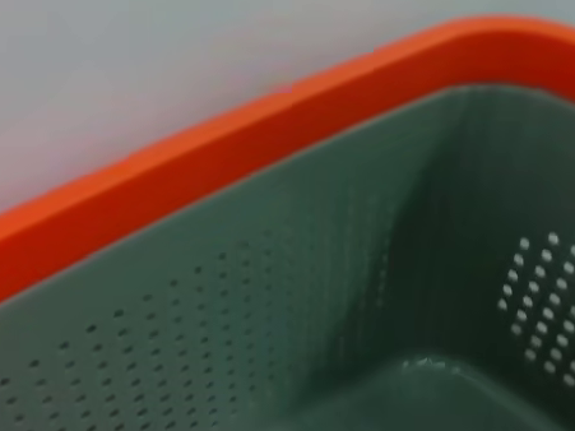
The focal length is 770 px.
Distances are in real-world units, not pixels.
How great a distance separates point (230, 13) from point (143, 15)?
0.107ft

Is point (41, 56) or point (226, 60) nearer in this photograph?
point (41, 56)

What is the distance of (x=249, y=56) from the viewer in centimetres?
26.9

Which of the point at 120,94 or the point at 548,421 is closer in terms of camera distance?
the point at 120,94

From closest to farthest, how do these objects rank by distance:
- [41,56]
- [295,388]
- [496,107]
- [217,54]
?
[41,56]
[217,54]
[496,107]
[295,388]

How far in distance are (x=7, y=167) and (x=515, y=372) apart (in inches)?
9.87

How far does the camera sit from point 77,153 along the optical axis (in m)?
0.242

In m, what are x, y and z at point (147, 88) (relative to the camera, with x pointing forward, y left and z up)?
(0.247, 0.044, 0.040)

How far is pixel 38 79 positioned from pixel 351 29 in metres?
0.126

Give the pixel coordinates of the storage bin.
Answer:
[265,311]

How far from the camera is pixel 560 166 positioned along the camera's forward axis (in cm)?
29.1

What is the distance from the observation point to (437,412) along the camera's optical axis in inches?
14.78

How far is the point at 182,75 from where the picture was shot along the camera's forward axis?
10.00 inches

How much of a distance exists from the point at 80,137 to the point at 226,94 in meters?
0.055

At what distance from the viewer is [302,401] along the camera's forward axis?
0.367m

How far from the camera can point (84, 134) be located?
0.240m

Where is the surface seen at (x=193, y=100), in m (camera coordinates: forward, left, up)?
(0.263, 0.032, 0.039)

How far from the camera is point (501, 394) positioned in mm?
378
